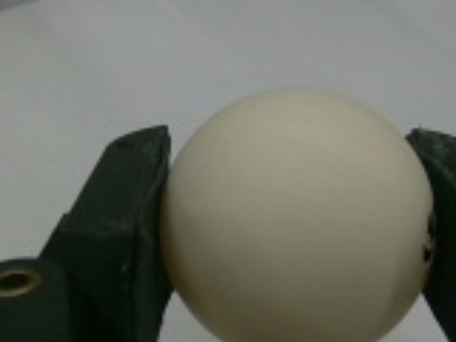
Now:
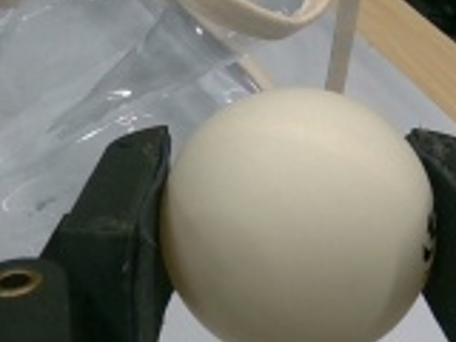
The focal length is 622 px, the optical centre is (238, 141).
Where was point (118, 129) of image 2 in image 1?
out of view
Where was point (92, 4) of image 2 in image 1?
out of view
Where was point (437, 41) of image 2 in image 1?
out of view
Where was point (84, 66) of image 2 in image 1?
out of view
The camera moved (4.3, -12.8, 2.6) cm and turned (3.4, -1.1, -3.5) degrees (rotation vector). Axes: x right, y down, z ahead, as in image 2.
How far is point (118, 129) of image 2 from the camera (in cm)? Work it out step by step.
Match in image 1: out of view, so can't triangulate
Estimated depth ~ 35.8 cm
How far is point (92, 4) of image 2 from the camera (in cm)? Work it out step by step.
Match in image 1: out of view, so can't triangulate
Estimated depth ~ 43.7 cm
